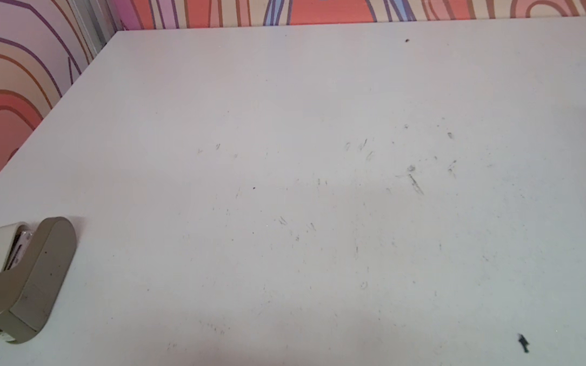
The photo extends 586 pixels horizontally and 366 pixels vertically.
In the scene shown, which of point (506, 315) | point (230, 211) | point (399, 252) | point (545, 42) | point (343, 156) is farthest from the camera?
point (545, 42)

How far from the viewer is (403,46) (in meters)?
0.353

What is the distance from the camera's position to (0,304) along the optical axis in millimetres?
160

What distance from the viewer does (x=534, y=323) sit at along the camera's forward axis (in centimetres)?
17.7

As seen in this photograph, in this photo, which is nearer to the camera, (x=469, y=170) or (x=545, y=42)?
(x=469, y=170)

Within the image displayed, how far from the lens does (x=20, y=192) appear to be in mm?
248

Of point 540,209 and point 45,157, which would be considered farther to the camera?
point 45,157

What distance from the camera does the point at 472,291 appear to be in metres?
0.189

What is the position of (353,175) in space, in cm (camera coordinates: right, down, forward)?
(3.9, -0.4, 24.5)

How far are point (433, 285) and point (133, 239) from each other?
0.174 meters

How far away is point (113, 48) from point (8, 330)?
310 millimetres

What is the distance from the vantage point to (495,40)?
1.151ft

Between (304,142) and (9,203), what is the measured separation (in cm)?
21.8

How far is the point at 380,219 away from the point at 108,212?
17.6 cm

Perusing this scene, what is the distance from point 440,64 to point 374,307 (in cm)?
22.5

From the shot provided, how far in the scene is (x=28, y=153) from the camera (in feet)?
0.910

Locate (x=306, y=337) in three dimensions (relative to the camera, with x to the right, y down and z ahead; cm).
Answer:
(0.6, 7.0, 17.4)

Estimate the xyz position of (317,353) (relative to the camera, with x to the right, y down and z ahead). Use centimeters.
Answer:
(1.1, 7.5, 16.9)

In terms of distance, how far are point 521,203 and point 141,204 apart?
0.233 meters

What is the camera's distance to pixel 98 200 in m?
0.239

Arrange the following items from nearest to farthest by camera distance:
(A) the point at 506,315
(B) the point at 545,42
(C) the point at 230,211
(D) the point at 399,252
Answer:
(A) the point at 506,315, (D) the point at 399,252, (C) the point at 230,211, (B) the point at 545,42

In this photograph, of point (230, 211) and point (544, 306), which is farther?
point (230, 211)

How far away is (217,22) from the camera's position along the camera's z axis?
1.458 feet
